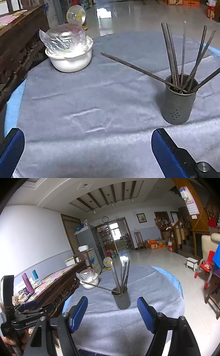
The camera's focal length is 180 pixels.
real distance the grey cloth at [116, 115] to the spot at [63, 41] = 297 millimetres.
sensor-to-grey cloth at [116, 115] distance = 463 millimetres.
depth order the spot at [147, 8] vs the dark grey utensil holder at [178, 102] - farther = The spot at [147, 8].
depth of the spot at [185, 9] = 3354 millimetres.
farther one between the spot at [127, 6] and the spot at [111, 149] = The spot at [127, 6].
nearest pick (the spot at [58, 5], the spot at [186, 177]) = The spot at [186, 177].
